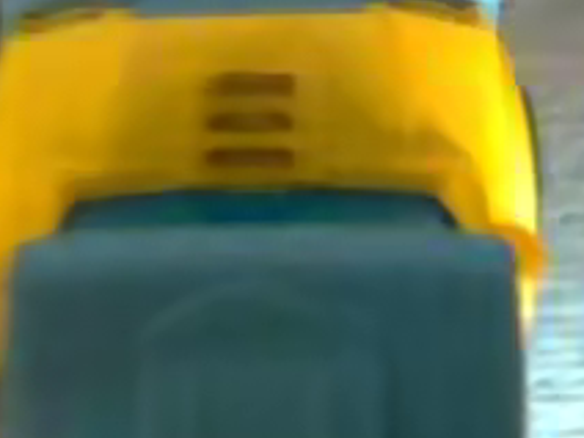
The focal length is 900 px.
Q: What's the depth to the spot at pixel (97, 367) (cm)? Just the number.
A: 6.5
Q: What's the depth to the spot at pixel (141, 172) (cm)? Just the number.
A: 7.7
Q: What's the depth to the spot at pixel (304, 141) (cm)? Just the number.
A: 7.9
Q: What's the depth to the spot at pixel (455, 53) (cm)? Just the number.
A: 8.4
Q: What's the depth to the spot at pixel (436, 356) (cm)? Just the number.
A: 6.8
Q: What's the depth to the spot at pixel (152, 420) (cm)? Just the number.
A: 6.5
